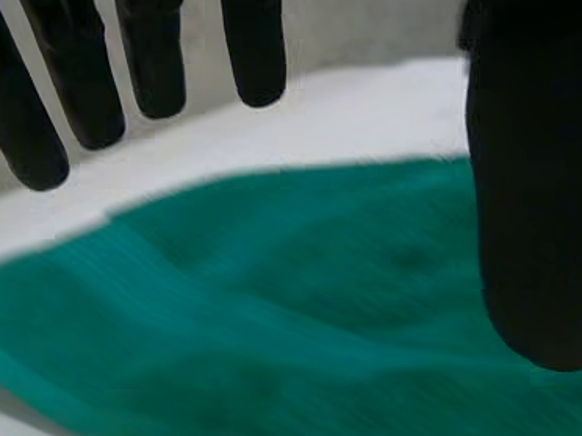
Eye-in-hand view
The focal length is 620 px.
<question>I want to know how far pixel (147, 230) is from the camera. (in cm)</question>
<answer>I'd say 32.1 cm.</answer>
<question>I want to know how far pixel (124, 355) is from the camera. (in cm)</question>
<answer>I'd say 27.5 cm.</answer>
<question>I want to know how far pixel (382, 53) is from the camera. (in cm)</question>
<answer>I'd say 115.0 cm.</answer>
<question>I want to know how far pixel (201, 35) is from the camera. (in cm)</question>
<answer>I'd say 87.1 cm.</answer>
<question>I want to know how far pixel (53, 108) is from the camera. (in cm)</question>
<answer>I'd say 73.4 cm.</answer>
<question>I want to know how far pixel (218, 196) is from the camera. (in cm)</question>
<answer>I'd say 33.6 cm.</answer>
